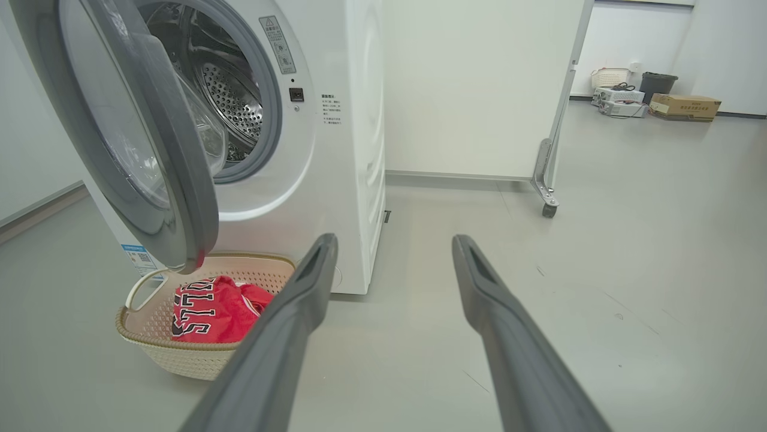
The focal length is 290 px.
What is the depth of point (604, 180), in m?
1.231
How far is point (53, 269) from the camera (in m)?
0.829
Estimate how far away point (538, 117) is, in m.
1.012
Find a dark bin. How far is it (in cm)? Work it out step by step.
Location: (659, 90)
Edge pixels: (640, 86), (669, 91)
Size in pixels = sqrt((669 - 640)^2 + (91 - 86)^2) = 29 px
Physical size ≈ 22.0 cm
Distance from the camera = focal length * physical size / size in pixels = 290 * 22.0 / 29 = 220.0 cm
